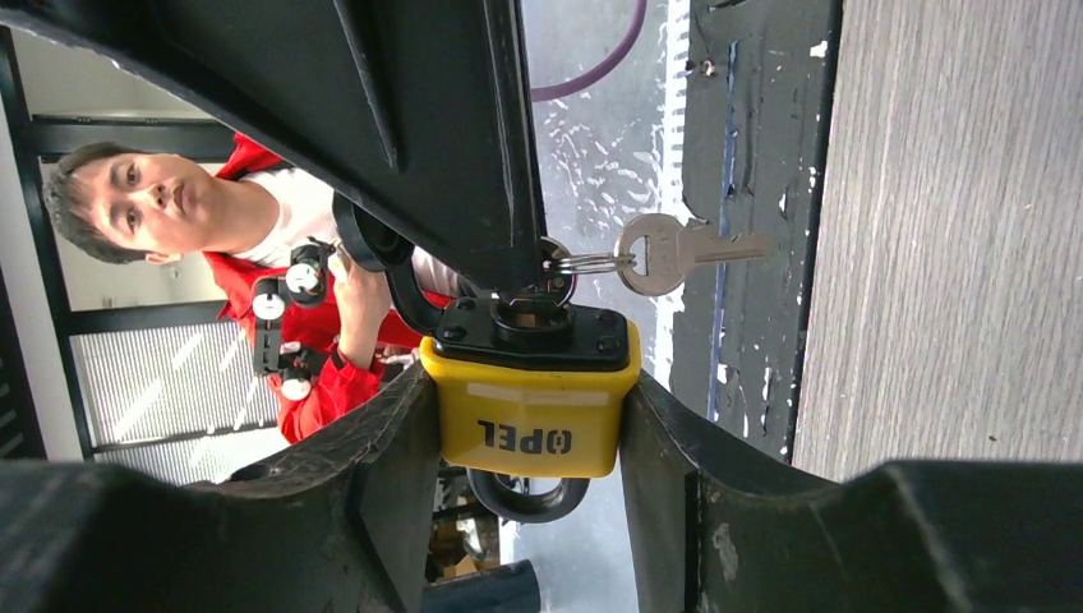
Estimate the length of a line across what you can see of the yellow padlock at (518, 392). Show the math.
Actual size ≈ 4.1 cm
Edge pixels: (438, 392), (626, 392)
Size in the image = 626 - 438 = 188 px
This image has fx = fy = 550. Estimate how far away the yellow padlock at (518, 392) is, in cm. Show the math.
Distance from the camera = focal length × actual size / size in the image = 550 × 4.1 / 188 = 12.0 cm
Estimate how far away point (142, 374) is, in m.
2.717
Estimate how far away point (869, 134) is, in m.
0.228
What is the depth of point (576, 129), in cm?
48.7
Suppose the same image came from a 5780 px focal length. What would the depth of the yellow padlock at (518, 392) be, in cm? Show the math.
Distance from the camera = focal length × actual size / size in the image = 5780 × 4.1 / 188 = 126.1 cm
